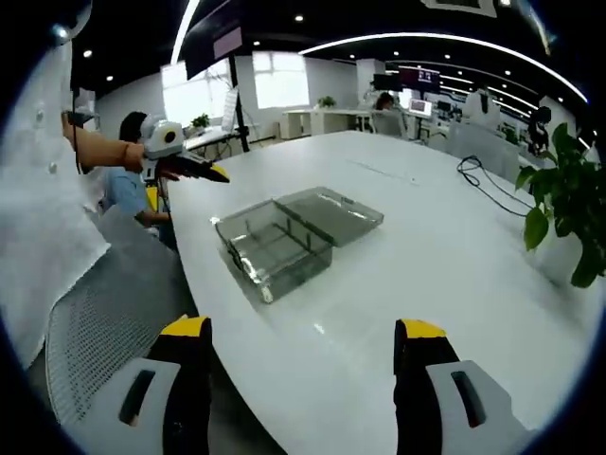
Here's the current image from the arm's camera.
Question: Depth of the box @ (285,238) from the viewer? Round it.
Answer: around 34 cm

Question: Depth of the spot at pixel (333,79) from the viewer? Round it.
Answer: around 493 cm

Question: Depth of the spot at pixel (347,134) from the viewer? Round it.
Answer: around 113 cm

Question: Depth of the spot at pixel (393,296) from the viewer? Round it.
Answer: around 23 cm

Question: Depth of the spot at pixel (419,181) from the viewer? Round it.
Answer: around 51 cm

Question: Depth of the spot at pixel (194,323) from the viewer? Round it.
Answer: around 9 cm

Question: Let me know the depth of the spot at pixel (344,148). Round it.
Answer: around 82 cm

